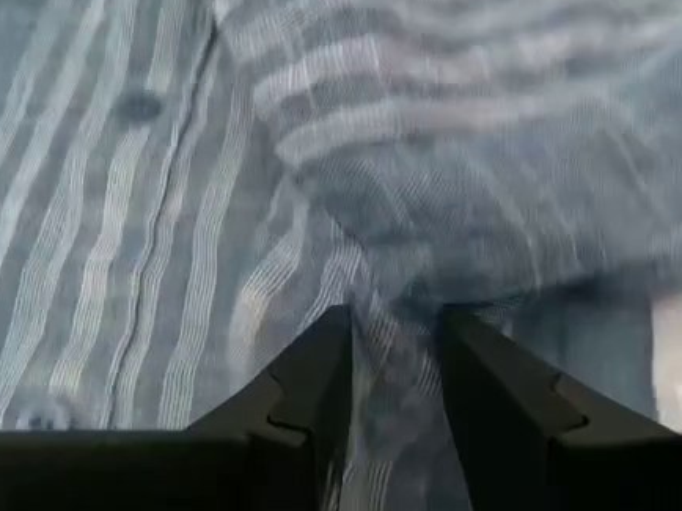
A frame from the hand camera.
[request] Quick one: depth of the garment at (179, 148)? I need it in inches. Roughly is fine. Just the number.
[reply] 6
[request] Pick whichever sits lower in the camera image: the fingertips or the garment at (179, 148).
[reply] the fingertips
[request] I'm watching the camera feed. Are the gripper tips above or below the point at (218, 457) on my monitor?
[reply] above
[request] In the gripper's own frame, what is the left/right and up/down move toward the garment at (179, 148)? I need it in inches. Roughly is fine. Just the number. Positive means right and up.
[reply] -2, 1
